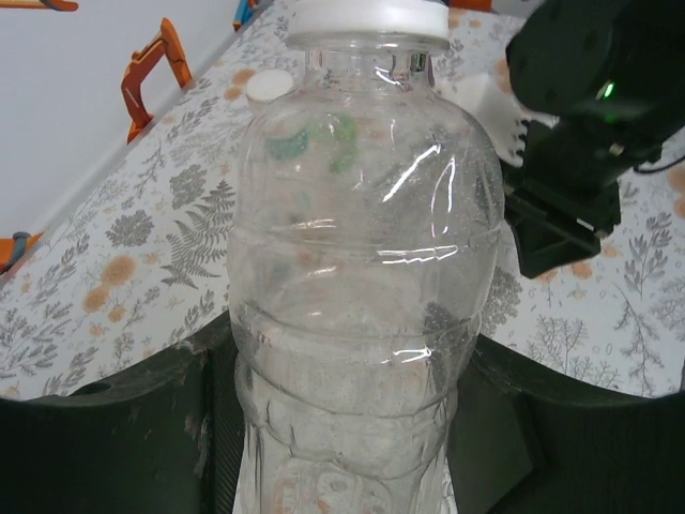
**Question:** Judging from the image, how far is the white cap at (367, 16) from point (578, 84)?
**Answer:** Roughly 0.171 m.

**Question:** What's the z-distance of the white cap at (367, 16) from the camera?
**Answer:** Roughly 0.070 m.

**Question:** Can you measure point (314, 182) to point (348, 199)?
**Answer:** Roughly 0.008 m.

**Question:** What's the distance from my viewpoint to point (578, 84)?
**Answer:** Roughly 0.196 m.

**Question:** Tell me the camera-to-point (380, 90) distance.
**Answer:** Roughly 0.076 m.

